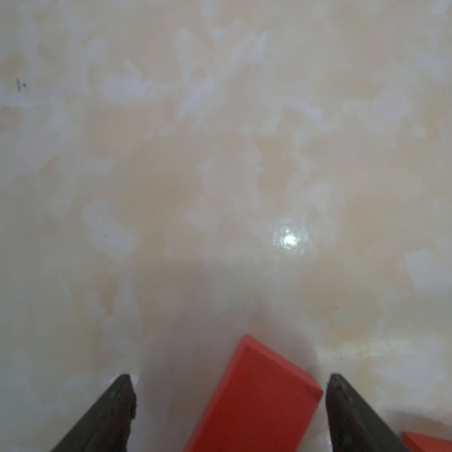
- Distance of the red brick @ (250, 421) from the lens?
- 0.086 m
